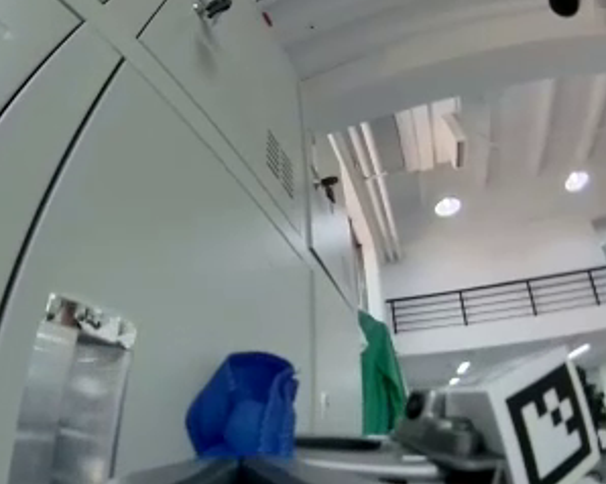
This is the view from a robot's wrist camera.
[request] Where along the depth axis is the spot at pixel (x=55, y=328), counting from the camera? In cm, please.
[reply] 8.2 cm
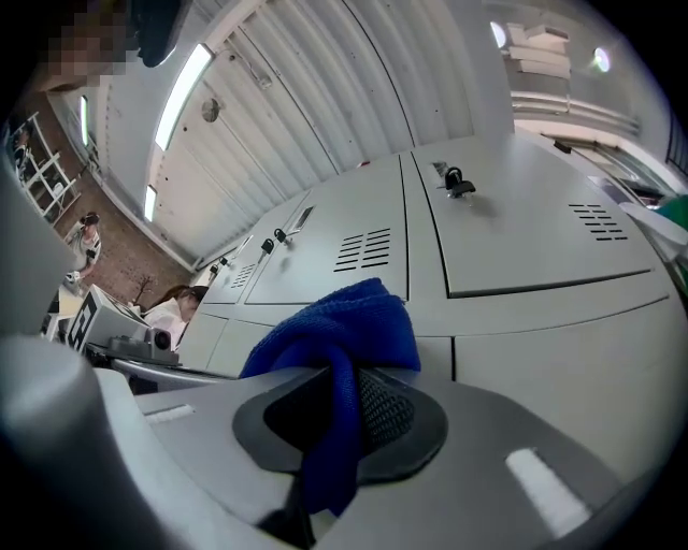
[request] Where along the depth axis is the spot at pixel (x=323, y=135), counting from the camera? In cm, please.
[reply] 113.8 cm
